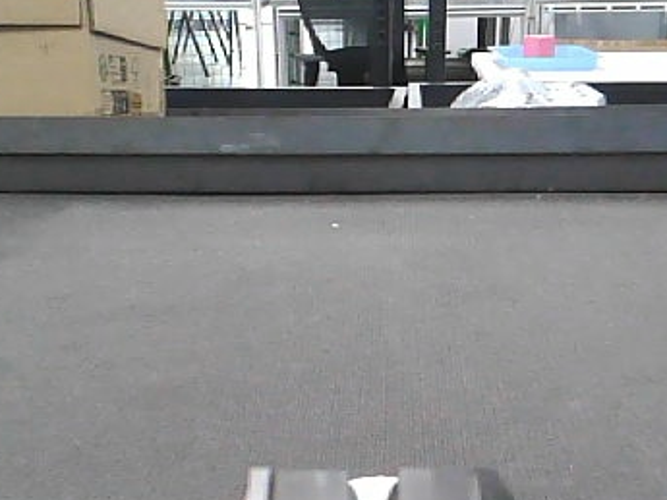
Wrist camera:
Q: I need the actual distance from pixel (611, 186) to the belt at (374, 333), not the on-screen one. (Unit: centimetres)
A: 41.4 centimetres.
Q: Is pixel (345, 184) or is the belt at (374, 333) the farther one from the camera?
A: Pixel (345, 184).
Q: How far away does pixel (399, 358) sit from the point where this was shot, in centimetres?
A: 55.1 centimetres.
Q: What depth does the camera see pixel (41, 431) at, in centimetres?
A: 48.3 centimetres.
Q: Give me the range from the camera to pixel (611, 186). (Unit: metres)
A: 0.907 metres.
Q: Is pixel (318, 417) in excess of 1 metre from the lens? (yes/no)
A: No.
